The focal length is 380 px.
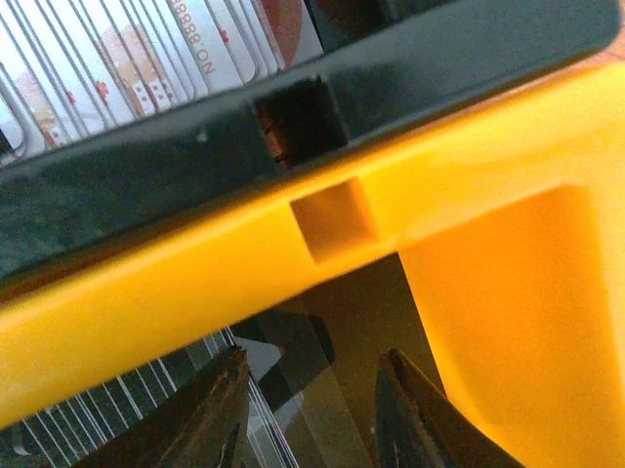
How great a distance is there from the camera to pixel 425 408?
2.50 inches

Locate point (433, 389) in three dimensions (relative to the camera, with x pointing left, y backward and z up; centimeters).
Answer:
(-2.2, -7.0, -2.9)

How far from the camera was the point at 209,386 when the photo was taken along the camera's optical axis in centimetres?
6.9

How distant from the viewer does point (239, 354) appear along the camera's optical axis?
0.09 meters

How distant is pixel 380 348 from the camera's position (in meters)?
0.13

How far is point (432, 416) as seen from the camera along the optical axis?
0.06m

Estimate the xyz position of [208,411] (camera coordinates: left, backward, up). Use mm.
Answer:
(17, -64, -30)

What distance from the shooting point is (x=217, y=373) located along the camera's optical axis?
74 mm

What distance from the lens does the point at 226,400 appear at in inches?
2.90

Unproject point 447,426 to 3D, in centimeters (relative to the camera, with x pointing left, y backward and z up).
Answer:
(-2.1, -5.8, -3.0)

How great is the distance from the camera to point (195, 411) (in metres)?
0.06

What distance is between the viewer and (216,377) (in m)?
0.07
